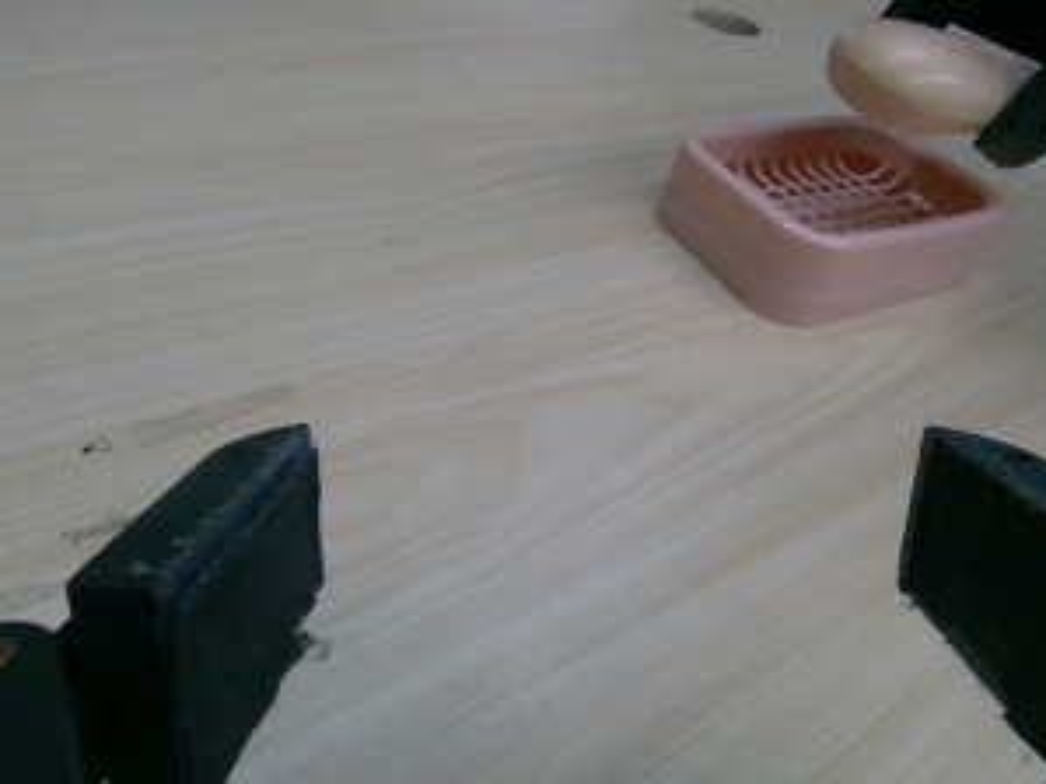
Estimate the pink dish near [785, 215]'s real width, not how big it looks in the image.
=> Approximately 12.9 centimeters
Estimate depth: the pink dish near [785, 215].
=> Approximately 25.7 centimeters
